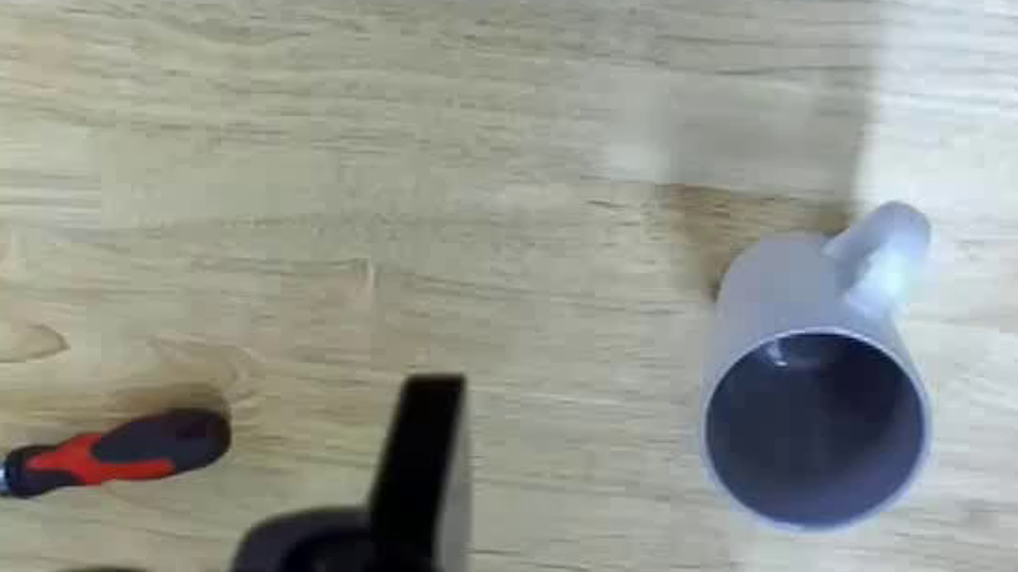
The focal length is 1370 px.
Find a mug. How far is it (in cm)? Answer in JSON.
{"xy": [816, 400], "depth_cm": 60.0}
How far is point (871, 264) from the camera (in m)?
0.506
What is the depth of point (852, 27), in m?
0.574
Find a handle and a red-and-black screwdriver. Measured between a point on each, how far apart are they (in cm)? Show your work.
Handle: at (874, 251), depth ≈ 51.2 cm
Red-and-black screwdriver: at (169, 442), depth ≈ 64.2 cm
Gap across the image ≈ 31.5 cm
Depth gap = 64.2 − 51.2 = 13.0 cm
Total distance = √(gap across the image² + depth gap²) = √(31.5² + 13.0²) = 34.1 cm
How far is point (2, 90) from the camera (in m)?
0.618
